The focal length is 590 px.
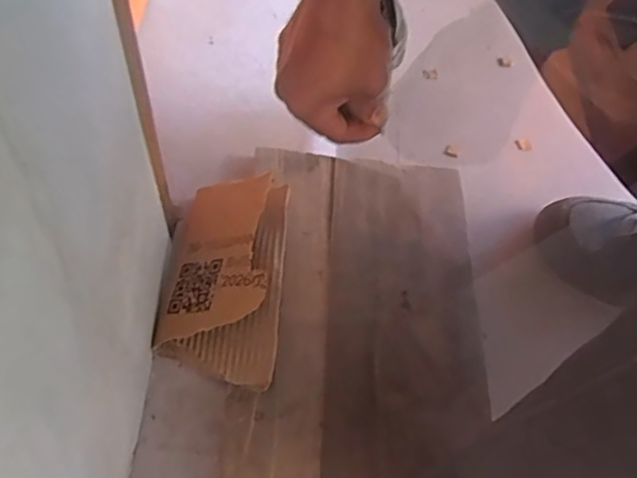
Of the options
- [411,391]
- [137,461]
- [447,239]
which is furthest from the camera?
[447,239]

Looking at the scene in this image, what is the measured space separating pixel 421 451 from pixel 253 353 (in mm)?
159

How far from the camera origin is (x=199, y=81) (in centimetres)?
69.8

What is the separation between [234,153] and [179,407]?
0.923 ft

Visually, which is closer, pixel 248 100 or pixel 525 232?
pixel 525 232

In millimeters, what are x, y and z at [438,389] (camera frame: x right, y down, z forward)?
(104, 130, 509)

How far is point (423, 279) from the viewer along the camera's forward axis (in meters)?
0.556

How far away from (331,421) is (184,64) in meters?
0.464

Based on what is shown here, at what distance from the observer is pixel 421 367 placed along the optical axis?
0.519 m

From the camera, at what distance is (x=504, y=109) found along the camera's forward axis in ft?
2.366

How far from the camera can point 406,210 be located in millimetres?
601

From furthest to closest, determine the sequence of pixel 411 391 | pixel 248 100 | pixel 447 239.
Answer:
pixel 248 100 > pixel 447 239 > pixel 411 391

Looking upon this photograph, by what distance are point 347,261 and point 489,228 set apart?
16.0 centimetres

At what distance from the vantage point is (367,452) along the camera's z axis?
0.467m

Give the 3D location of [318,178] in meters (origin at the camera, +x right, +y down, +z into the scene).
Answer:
(0.000, -0.064, 0.618)

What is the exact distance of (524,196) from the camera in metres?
0.631

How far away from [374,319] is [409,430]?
102 millimetres

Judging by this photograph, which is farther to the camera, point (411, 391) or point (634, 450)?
point (411, 391)

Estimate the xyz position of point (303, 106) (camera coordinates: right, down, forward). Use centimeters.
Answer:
(-1.1, -9.5, 41.9)

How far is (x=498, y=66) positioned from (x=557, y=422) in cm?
54.4

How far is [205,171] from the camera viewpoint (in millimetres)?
627

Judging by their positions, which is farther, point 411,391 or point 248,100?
point 248,100

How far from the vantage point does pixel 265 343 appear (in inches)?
19.58
